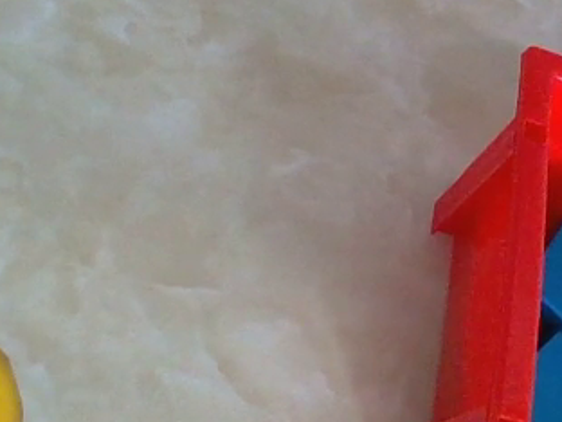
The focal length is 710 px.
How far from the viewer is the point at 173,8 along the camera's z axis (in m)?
0.299

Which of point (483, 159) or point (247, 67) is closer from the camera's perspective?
point (483, 159)

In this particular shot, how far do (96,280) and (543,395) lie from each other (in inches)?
5.95

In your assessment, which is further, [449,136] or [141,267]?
[449,136]

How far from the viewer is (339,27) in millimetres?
312

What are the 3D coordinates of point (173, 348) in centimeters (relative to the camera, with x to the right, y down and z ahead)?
(-3.4, 4.5, 24.5)

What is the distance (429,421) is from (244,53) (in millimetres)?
161

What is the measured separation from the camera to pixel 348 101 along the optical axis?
297 mm

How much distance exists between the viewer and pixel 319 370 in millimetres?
250

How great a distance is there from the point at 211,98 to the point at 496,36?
143 millimetres

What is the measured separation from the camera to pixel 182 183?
269 mm

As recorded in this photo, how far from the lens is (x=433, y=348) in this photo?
0.857ft

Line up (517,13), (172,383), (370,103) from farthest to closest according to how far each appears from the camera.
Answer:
1. (517,13)
2. (370,103)
3. (172,383)

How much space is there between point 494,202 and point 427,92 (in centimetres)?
9.4

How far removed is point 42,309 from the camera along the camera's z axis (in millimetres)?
243

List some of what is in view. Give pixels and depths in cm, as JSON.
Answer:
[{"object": "marbled table", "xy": [163, 53], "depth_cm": 29.0}]

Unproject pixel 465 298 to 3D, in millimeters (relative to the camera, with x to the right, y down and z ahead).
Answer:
(64, 30, 243)

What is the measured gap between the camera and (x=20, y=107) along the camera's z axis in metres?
0.269
